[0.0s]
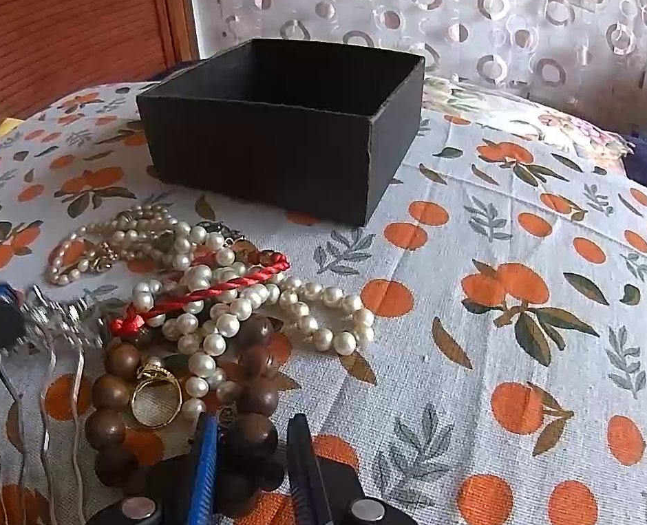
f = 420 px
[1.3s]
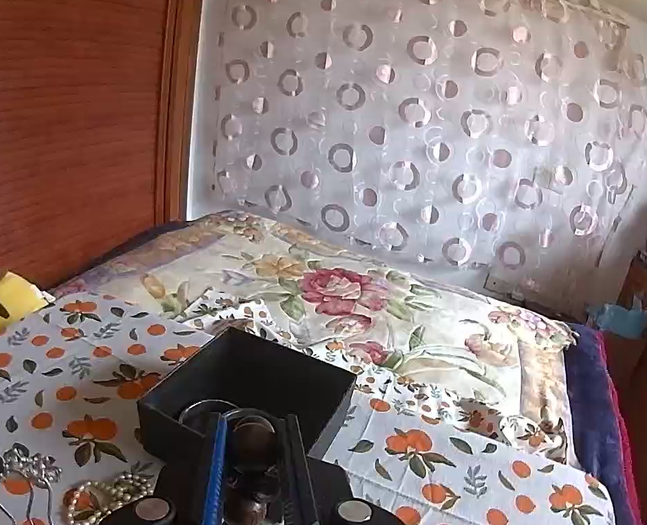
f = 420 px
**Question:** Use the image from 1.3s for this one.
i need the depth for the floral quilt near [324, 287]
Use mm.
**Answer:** 1260 millimetres

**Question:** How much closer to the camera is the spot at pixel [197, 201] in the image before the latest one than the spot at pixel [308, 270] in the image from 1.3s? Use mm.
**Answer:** 1121 millimetres

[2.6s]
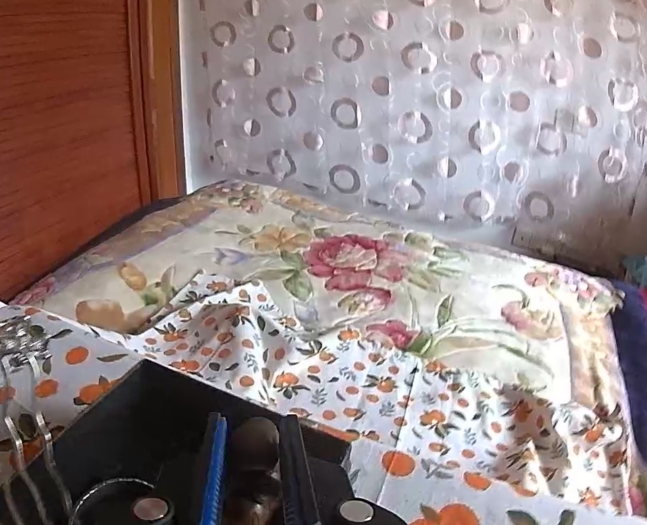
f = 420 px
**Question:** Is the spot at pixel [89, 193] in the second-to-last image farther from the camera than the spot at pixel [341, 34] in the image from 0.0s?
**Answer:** Nope

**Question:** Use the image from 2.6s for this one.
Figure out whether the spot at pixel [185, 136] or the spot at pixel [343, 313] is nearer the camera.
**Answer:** The spot at pixel [343, 313]

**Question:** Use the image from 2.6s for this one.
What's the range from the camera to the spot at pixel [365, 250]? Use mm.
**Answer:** 1143 millimetres

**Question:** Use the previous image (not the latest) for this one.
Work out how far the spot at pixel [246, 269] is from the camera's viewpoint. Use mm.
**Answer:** 1266 millimetres

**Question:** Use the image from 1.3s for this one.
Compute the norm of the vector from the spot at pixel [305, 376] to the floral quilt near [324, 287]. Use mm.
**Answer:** 903 millimetres

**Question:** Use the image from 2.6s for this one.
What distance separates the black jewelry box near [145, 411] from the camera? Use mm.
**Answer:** 220 millimetres

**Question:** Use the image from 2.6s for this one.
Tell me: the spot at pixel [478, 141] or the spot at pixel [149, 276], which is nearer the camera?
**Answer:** The spot at pixel [149, 276]

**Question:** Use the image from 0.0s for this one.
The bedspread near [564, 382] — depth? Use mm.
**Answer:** 142 millimetres

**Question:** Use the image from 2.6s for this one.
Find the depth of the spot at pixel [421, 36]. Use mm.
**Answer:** 1666 millimetres

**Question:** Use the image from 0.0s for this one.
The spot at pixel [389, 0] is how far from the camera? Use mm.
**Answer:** 1736 millimetres

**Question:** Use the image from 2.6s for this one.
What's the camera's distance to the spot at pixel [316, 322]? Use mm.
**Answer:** 843 millimetres

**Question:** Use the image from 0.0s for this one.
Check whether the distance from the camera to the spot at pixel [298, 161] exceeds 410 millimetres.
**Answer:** Nope

